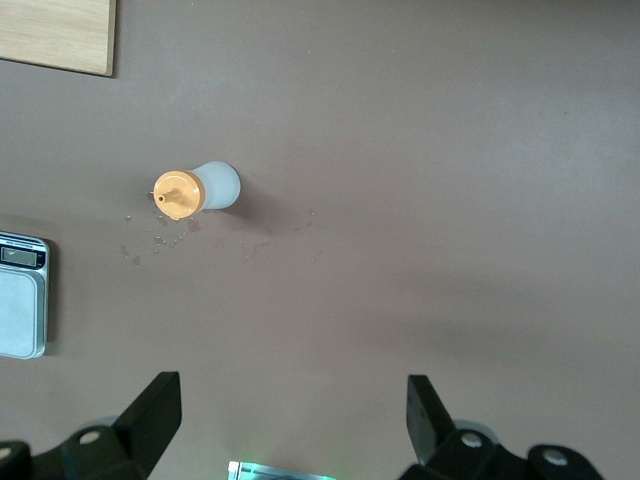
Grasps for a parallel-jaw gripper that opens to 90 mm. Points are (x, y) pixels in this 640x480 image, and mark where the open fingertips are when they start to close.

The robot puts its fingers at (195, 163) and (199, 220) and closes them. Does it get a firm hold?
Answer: Yes

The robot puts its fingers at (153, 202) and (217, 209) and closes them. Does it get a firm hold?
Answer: Yes

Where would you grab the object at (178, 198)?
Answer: [[180, 161], [196, 222]]

